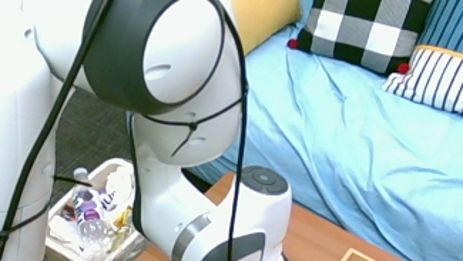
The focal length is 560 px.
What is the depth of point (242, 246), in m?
0.691
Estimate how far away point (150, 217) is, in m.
0.739
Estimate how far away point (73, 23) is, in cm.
35.4
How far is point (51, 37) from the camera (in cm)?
37.3
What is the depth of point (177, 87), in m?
0.365
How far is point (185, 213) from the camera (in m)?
0.718
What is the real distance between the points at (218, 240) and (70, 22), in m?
0.384
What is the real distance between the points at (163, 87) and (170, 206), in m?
0.379
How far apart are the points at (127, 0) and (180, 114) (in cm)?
17.6
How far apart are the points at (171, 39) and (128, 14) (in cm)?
2.9
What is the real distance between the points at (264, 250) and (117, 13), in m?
0.450
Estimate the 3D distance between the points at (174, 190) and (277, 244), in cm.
16.3
